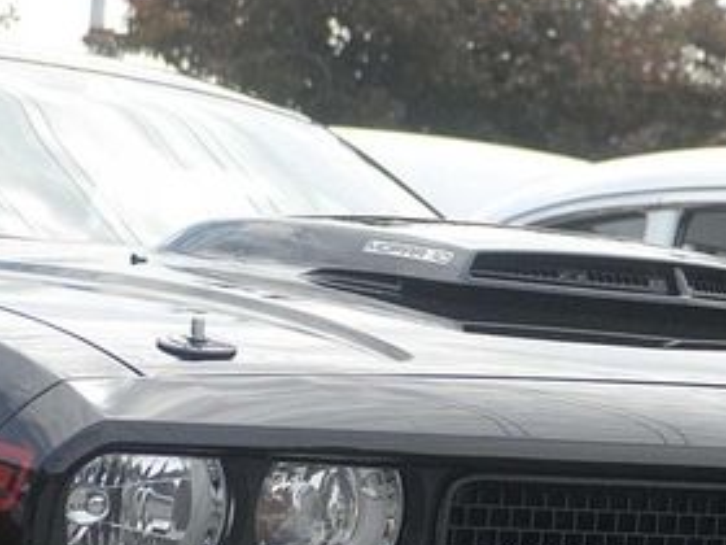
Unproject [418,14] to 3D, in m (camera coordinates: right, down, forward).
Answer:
(0.54, -2.53, 25.16)

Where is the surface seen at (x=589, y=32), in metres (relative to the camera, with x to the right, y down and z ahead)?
(2.29, -2.42, 25.84)

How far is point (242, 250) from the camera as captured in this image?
3.68 meters

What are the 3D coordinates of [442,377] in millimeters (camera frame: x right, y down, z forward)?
(85, 112, 2754)

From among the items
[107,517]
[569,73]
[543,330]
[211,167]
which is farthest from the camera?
[569,73]

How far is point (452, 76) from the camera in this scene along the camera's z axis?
2560cm

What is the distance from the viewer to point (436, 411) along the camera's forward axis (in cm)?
265

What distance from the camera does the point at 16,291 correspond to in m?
3.14

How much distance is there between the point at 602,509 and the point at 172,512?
0.46m

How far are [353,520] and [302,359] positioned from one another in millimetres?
230

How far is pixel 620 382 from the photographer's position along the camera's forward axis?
2850mm

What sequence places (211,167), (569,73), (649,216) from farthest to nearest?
(569,73), (649,216), (211,167)

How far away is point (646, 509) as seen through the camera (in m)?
2.72

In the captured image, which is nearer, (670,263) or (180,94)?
(670,263)

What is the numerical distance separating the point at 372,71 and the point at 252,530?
23564 millimetres

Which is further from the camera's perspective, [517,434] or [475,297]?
[475,297]

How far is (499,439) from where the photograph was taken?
8.62 ft

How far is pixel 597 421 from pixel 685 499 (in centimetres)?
14

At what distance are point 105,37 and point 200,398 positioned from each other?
23.3 meters

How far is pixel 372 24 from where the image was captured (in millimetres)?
25645

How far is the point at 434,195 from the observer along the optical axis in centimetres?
993

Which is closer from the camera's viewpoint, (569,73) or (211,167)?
(211,167)

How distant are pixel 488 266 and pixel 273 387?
0.77 meters
